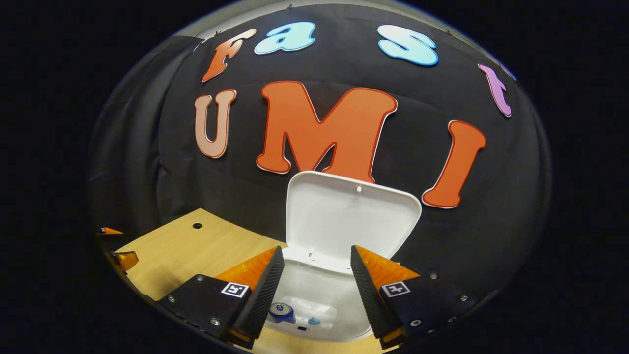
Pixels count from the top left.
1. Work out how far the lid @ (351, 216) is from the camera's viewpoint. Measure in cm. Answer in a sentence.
From the lens, the lid @ (351, 216) is about 18.4cm away.
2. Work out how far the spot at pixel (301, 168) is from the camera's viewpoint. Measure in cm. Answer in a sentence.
From the lens, the spot at pixel (301, 168) is about 40.6cm away.
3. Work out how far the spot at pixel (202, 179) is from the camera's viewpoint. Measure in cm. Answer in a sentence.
From the lens, the spot at pixel (202, 179) is about 59.8cm away.
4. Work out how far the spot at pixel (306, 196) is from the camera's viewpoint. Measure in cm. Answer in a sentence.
From the lens, the spot at pixel (306, 196) is about 19.3cm away.
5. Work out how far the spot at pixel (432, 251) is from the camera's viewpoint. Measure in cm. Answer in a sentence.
From the lens, the spot at pixel (432, 251) is about 40.3cm away.
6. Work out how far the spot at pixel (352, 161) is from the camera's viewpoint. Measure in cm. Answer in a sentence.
From the lens, the spot at pixel (352, 161) is about 36.3cm away.
